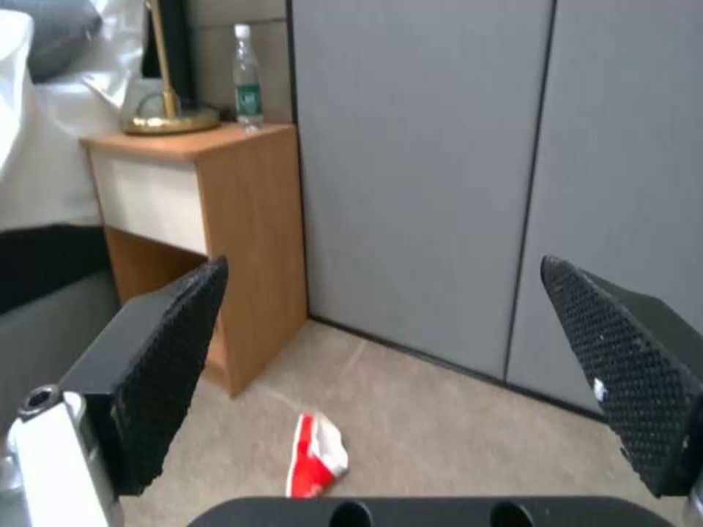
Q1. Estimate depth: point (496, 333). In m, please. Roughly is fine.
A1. 0.83

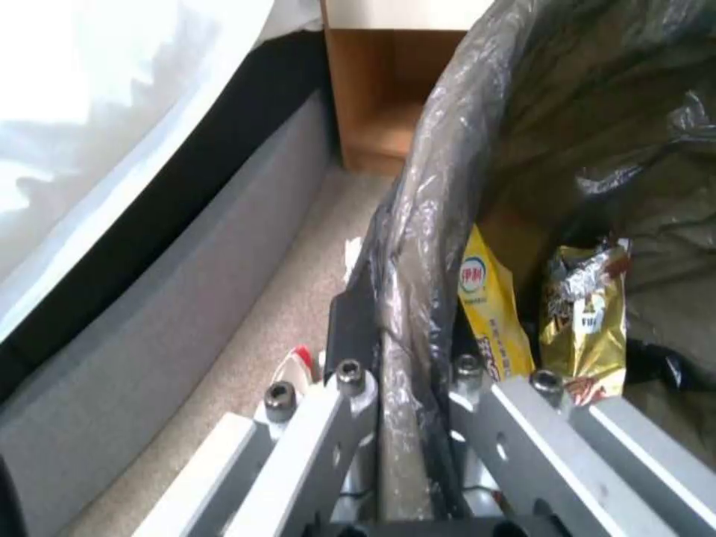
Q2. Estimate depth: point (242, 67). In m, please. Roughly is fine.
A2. 0.64

